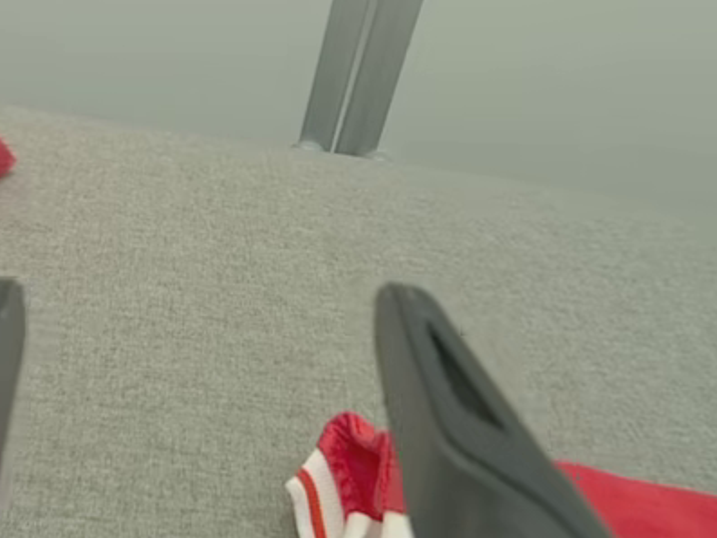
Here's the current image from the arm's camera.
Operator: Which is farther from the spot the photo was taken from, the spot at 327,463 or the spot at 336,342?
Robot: the spot at 336,342
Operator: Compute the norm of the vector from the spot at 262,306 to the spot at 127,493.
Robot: ~11.0 cm
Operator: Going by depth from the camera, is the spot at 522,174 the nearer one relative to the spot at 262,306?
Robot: no
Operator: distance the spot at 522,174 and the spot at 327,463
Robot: ~66.3 cm
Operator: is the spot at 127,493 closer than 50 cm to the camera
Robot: yes
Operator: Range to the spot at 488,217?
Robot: ~46.8 cm
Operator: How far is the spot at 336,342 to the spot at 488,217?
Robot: ~16.1 cm
